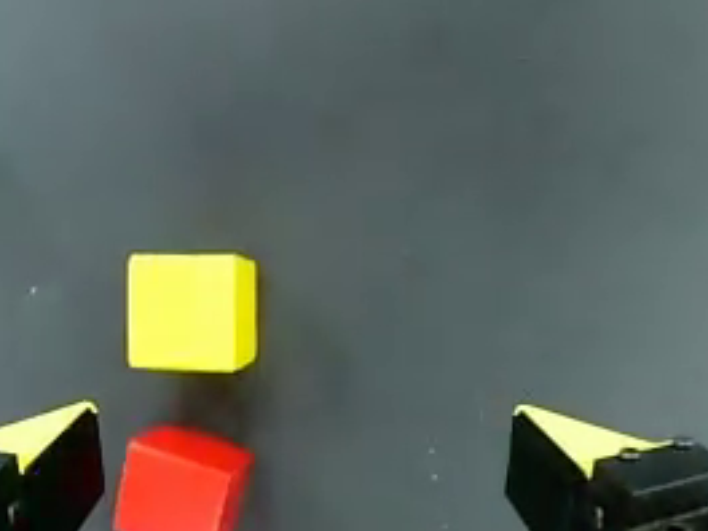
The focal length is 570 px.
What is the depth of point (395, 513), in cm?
15.7
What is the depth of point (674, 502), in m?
0.060
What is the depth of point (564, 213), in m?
0.166
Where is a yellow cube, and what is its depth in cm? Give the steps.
Pixel: (189, 301)
Opposite edges: (193, 256), (193, 371)
Span in pixels = 371 - 256 = 115 px
True span ~ 3.1 cm
Depth = focal length * true span / span in pixels = 570 * 3.1 / 115 = 15.4 cm
